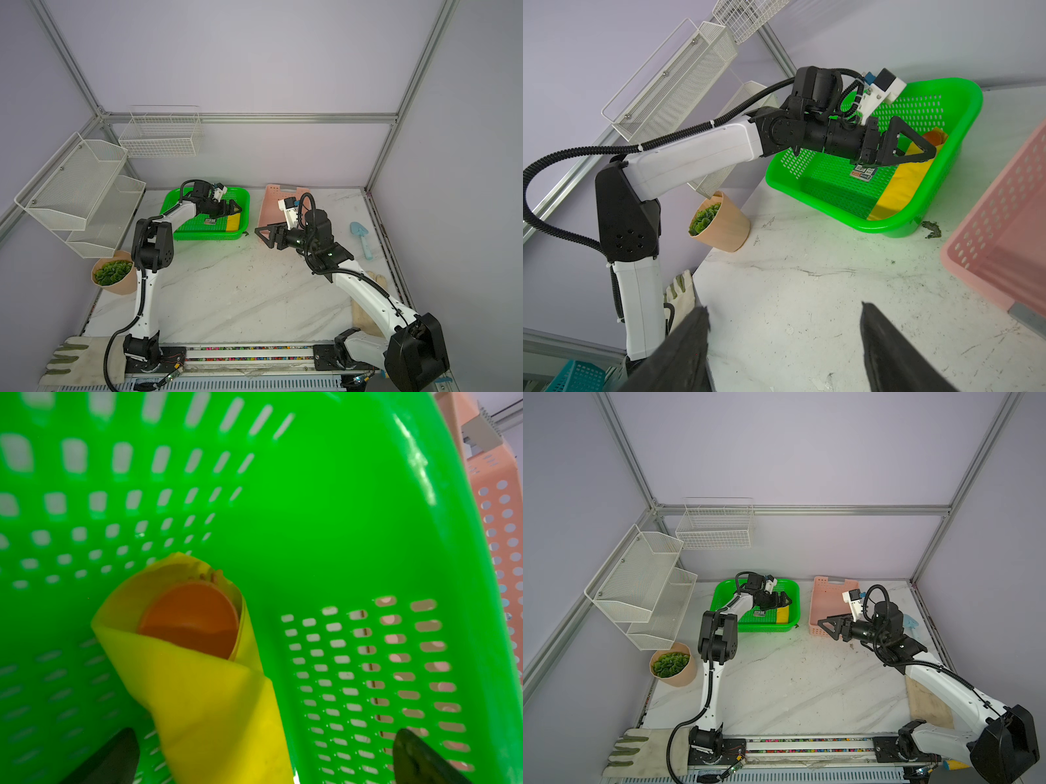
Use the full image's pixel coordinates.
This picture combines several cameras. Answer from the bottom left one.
To be level with the green basket @ (344,512), the gripper must still advance 0.029 metres.
I can touch the yellow paper napkin @ (222,729) with my fingertips by moving 0.015 metres to the left, 0.011 metres up and 0.001 metres back.
You point straight at the green basket @ (344,512) after moving 0.027 metres to the right and 0.073 metres up.
